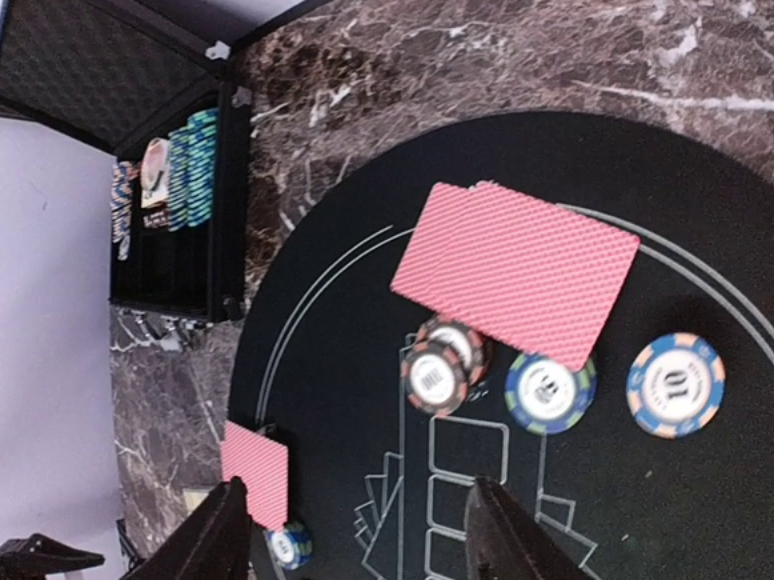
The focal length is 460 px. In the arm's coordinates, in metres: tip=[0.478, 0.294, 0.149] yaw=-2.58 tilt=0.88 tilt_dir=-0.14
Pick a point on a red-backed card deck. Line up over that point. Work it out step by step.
Red-backed card deck: pixel (252, 458)
Where the gripper would land: (548, 405)
Offset right in the image ≈ -0.234 m
Offset up in the image ≈ -0.076 m
Image right, in the arm's axes = (cos(yaw), sin(yaw)) = (cos(-2.58), sin(-2.58)) = (-0.846, -0.533)
Image up, in the arm's axes = (-sin(yaw), cos(yaw)) = (0.533, -0.846)
Move = offset right * image right + offset up * image up = -0.234 * (-0.846, -0.533) + (-0.076) * (0.533, -0.846) = (0.157, 0.189) m
New position = tip + move = (0.478, 0.294) + (0.157, 0.189) = (0.635, 0.483) m
Length of the move = sqrt(0.157^2 + 0.189^2) = 0.246 m
Lined up already (within 0.02 m)? 0.246 >= 0.02, so no
